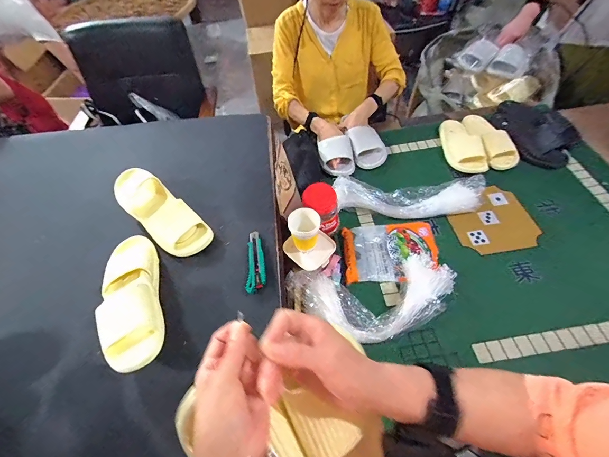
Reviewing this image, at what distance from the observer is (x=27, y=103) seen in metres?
1.621

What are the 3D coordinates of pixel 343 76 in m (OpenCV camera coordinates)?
(0.146, -0.565, 1.106)

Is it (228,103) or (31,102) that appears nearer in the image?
(31,102)

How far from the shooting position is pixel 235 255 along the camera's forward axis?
2.225 feet

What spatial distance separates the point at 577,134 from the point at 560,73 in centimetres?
32.9

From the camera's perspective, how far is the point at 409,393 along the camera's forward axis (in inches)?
11.15

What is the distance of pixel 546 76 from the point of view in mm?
1066

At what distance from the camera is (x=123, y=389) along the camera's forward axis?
0.548m

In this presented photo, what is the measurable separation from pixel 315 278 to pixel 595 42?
1337 mm

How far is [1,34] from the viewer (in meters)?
1.534

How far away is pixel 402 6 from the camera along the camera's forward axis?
6.574ft

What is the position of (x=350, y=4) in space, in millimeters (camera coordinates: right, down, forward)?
(158, -764, 1015)

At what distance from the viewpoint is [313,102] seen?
1113 mm

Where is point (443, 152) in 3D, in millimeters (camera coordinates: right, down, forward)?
(450, -246, 964)

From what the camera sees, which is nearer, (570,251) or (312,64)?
(570,251)

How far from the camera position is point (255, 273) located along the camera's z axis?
25.25 inches

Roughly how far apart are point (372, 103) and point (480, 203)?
0.498m

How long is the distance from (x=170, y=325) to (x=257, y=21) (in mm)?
1999

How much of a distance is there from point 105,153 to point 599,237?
1511 mm

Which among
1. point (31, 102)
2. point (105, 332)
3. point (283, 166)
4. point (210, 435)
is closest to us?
point (210, 435)

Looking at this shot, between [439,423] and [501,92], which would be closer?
[439,423]

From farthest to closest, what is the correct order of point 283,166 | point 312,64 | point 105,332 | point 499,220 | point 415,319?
point 312,64 > point 499,220 > point 283,166 > point 415,319 > point 105,332

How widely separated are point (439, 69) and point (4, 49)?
7.247 ft
